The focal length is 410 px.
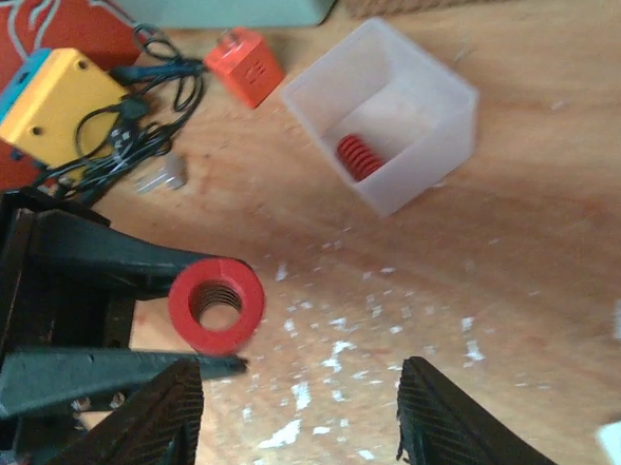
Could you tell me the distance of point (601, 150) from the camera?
307 millimetres

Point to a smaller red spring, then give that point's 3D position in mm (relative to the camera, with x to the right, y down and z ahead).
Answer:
(357,156), at (41, -67, 364)

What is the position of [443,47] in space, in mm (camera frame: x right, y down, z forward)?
(132, -184, 412)

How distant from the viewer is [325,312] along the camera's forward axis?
0.348 meters

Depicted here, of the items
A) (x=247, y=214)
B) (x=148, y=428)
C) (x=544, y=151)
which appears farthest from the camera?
(x=247, y=214)

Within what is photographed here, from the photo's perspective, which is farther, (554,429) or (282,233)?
(282,233)

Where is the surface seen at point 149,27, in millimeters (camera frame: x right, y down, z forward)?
(-280, -355, 700)

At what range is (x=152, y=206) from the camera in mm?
508

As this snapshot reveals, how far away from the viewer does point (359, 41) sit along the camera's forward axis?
371 mm

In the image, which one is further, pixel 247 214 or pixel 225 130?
pixel 225 130

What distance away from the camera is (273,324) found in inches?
14.33

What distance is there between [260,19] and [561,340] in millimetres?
495

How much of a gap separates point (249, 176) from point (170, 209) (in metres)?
0.113

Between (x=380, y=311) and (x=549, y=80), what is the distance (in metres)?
0.240

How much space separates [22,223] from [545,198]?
327 millimetres

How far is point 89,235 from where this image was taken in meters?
0.149

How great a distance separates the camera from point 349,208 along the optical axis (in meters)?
0.381

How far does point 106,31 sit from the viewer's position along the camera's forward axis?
27.25 inches

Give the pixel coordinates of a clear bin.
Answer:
(428, 92)
